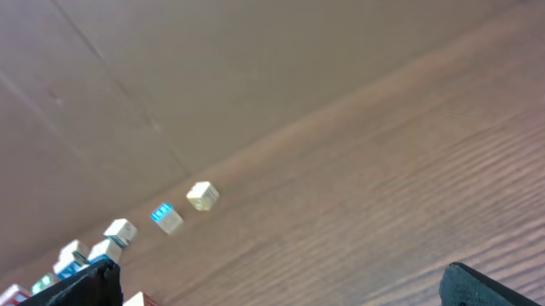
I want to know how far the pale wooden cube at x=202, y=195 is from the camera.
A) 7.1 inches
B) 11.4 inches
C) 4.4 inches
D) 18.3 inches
D) 18.3 inches
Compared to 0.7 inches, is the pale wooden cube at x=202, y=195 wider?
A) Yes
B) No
A) Yes
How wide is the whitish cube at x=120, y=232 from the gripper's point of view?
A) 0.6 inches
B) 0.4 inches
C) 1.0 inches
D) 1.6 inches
D) 1.6 inches
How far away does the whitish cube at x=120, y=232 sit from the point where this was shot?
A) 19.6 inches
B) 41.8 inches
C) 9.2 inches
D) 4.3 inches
A) 19.6 inches
